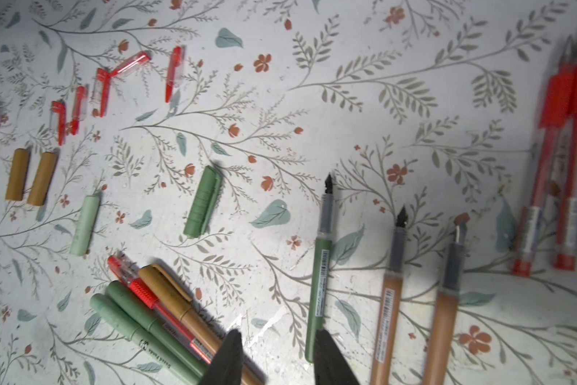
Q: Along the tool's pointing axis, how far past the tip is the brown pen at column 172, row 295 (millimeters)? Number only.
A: 88
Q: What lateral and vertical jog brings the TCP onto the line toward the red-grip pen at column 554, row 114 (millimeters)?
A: right 159 / up 68
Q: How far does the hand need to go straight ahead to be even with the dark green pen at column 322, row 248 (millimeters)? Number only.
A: 80
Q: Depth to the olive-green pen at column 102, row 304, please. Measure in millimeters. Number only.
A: 222
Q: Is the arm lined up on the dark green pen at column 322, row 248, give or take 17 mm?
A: no
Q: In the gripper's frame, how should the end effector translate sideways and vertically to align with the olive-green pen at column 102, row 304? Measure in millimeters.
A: left 164 / down 86
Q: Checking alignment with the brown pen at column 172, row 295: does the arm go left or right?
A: left
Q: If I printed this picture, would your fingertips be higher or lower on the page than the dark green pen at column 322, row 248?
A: lower
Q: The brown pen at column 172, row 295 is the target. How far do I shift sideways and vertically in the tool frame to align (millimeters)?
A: left 92 / down 65
